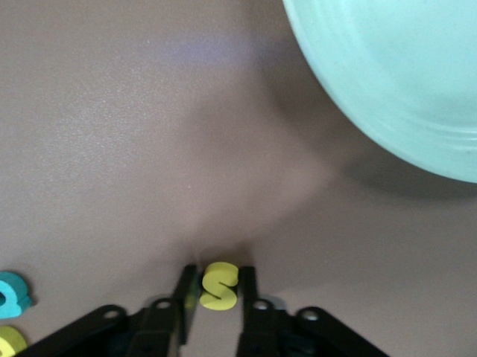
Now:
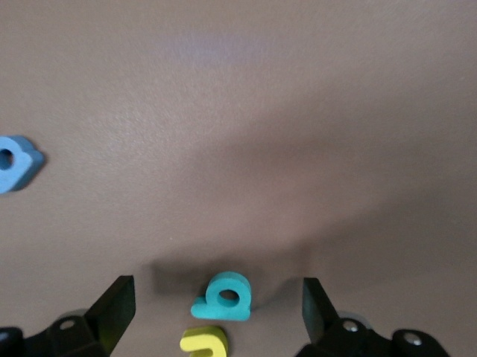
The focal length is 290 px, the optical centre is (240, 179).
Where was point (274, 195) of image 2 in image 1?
[14, 192]
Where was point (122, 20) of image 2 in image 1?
out of view
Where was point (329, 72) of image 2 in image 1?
[20, 58]
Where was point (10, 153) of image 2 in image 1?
out of view
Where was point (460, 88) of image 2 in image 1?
[152, 53]
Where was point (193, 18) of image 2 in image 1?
out of view
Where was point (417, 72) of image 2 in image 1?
[105, 43]
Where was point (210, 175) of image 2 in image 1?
out of view
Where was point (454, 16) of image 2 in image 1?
out of view
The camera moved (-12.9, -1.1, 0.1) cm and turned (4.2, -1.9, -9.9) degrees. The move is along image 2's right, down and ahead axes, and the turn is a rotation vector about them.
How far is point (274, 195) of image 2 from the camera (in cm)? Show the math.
Same point in image 1: (14, 192)
Lens distortion: small
Corrected for the turn = (14, 192) rotated by (-4.2, 1.9, 9.9) degrees = (28, 175)
Parallax in x = 28 - 274 = -246 px
Pixels from centre = 28 - 240 = -212 px
Depth = (focal length · move right - pixels from centre · move ahead) / parallax = (290 · (-12.9) - (-212) · 0.1) / (-246) = (-3741 - (-21.2)) / (-246) = -3719.8 / (-246) = 15.1 cm
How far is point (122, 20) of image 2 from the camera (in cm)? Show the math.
Same point in image 1: out of view, so can't triangulate
Depth by eye ≈ 14.2 cm
